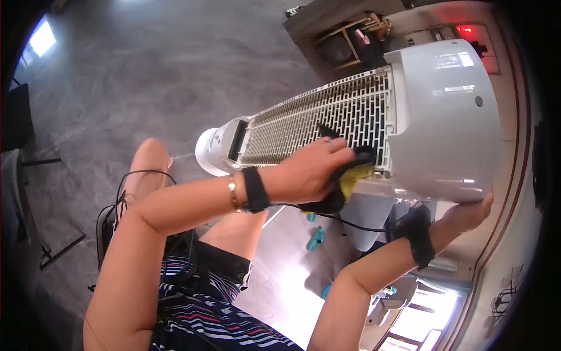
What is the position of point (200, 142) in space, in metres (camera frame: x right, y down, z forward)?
(-0.384, -0.136, 0.901)

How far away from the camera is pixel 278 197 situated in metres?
0.227

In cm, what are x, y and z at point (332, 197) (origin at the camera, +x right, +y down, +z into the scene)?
(8.7, 4.4, 25.1)

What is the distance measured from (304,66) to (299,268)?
5.617 ft

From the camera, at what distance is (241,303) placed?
109.4 cm

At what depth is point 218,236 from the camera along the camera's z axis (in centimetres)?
47.4

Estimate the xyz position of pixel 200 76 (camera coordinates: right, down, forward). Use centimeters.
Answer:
(-41.3, -52.6, 88.0)

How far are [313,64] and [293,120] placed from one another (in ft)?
4.114

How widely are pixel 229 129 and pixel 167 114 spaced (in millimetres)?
477

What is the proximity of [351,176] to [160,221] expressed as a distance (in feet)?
0.870

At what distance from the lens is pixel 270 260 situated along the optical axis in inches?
47.18

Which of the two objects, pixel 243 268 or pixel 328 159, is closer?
pixel 328 159

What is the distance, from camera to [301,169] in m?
0.223

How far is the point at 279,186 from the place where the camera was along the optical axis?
0.741ft

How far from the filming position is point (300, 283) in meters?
1.361

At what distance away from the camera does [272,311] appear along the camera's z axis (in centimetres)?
117.4

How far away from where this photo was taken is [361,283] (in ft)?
0.803

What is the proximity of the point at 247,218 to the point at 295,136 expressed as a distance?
0.957 feet

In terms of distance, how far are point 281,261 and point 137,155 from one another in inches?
48.29
